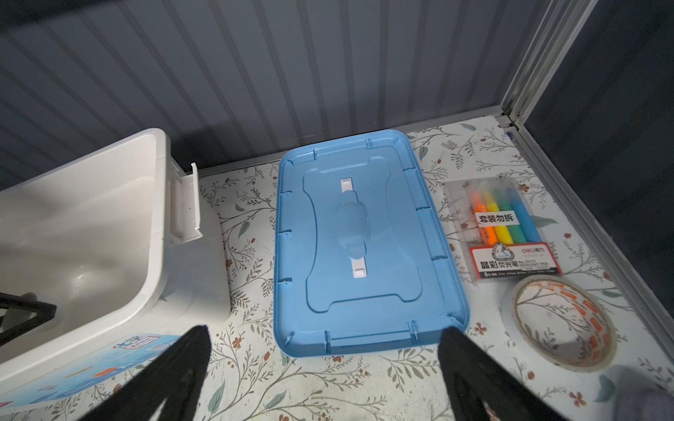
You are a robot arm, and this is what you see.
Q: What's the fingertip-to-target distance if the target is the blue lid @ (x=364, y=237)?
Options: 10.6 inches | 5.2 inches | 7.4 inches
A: 10.6 inches
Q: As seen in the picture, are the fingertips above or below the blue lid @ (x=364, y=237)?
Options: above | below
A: below
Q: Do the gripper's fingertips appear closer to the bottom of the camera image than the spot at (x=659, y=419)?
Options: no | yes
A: no
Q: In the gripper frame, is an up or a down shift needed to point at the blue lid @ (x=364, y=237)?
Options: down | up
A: down
